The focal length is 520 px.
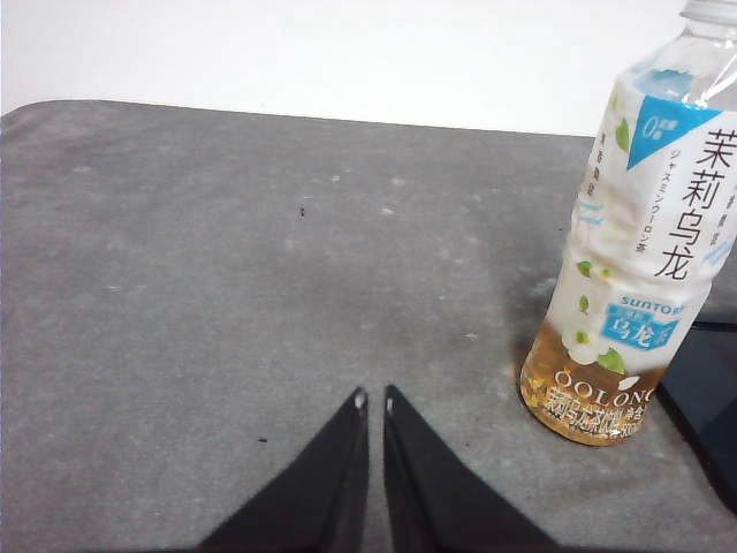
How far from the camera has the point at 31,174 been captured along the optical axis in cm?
46.7

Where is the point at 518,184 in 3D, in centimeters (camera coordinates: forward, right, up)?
(56.0, 15.1, 9.9)

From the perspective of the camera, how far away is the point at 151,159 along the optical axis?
520 millimetres

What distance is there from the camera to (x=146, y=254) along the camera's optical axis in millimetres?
378

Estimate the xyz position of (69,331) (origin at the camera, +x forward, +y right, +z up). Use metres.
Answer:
(0.304, -0.178, -0.031)

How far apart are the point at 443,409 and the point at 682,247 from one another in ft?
0.465

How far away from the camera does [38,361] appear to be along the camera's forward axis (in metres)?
0.282

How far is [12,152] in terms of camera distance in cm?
50.4

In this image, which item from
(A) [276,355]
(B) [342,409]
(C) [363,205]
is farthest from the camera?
(C) [363,205]

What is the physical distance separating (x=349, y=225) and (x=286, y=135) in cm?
23.1

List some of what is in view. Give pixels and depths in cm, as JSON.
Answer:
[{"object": "pale bottle", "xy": [639, 248], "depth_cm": 20.1}]

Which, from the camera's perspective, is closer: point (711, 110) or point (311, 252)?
point (711, 110)

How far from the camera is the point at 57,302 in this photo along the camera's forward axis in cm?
32.4

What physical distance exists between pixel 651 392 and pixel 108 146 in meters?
0.532

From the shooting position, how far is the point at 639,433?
27.9 cm

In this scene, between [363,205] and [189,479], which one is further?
[363,205]

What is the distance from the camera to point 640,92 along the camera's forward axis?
0.191 meters

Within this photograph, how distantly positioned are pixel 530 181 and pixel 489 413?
0.354m
